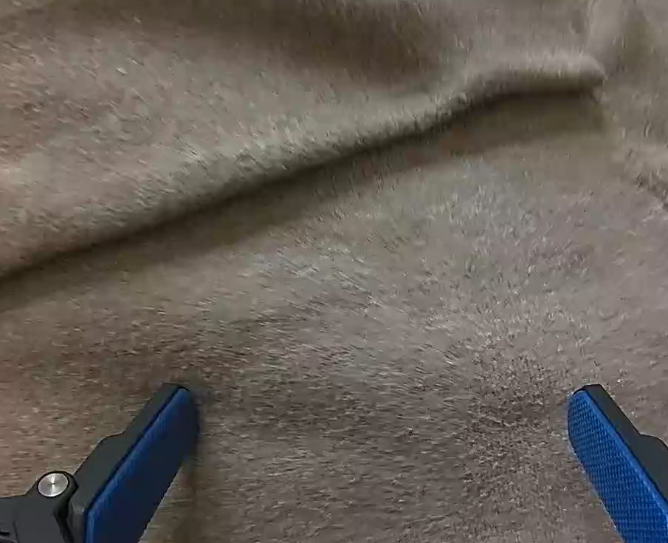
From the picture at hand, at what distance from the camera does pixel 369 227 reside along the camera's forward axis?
0.13m

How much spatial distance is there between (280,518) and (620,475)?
85 mm

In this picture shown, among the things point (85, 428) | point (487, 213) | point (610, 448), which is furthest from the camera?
point (487, 213)

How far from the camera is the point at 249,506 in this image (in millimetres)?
110

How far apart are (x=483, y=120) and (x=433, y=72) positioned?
0.96 inches

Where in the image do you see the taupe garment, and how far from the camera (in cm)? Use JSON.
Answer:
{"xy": [305, 211], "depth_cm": 13.2}

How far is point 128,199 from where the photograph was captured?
116 mm

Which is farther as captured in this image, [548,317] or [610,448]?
[548,317]

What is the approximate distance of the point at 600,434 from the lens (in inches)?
3.44

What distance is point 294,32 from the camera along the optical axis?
0.436 ft

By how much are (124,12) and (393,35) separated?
0.300 feet

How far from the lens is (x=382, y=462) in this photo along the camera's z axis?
11.6 cm

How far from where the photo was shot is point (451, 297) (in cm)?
12.9

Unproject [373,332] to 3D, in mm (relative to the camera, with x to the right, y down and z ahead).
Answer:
(10, 16, 123)

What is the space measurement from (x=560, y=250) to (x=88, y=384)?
15.1cm

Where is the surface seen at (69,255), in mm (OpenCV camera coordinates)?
(-78, -4, 118)

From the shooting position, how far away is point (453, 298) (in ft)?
0.42

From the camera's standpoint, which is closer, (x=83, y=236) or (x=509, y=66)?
(x=83, y=236)
